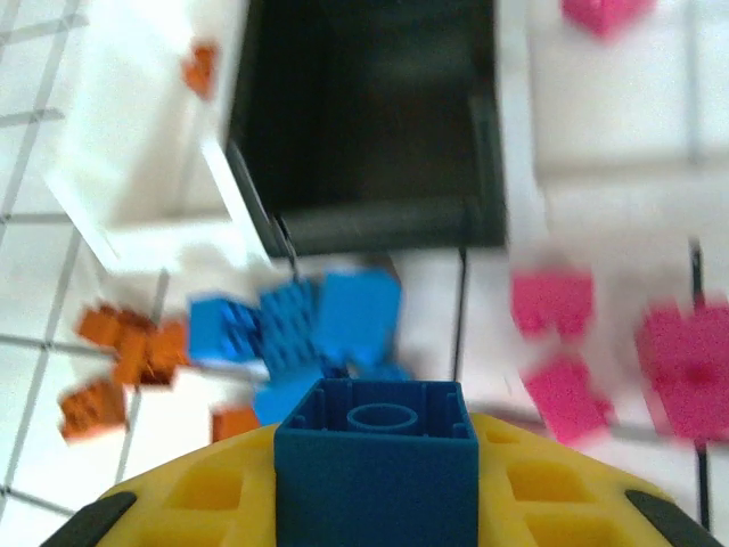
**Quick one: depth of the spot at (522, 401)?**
The camera is 8.0 inches from the spot at (522, 401).

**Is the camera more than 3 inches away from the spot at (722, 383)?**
yes

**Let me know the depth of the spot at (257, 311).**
Roughly 9.5 inches.

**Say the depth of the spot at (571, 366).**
Looks like 6.8 inches.

